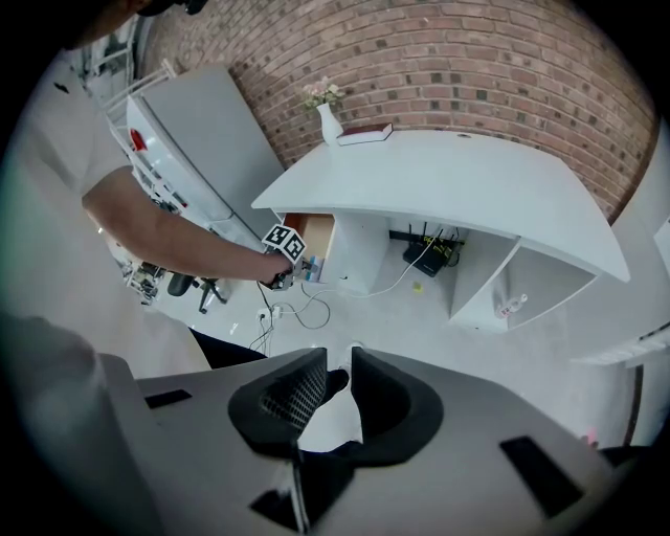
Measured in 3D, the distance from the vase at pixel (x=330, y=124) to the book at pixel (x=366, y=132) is 8 in.
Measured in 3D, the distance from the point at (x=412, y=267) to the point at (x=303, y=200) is 35 in.
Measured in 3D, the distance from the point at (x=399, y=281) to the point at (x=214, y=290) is 71 in.
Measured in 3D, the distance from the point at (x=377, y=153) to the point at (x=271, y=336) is 52 in.
